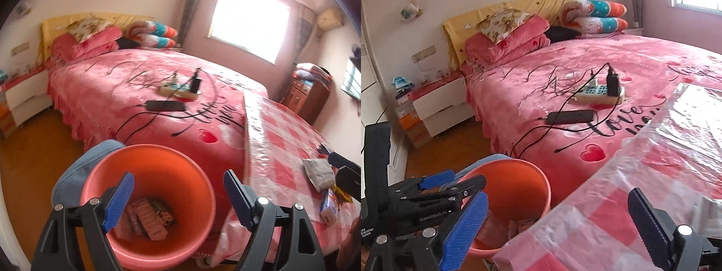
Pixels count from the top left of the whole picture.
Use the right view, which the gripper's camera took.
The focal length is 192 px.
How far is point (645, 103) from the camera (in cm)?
56.2
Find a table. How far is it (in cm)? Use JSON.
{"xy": [697, 151], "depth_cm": 23.8}
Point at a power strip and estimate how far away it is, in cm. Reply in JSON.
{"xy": [598, 92], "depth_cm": 63.1}
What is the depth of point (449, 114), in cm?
149.8
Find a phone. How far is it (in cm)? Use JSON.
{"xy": [570, 117], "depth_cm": 55.6}
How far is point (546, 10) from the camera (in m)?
1.82
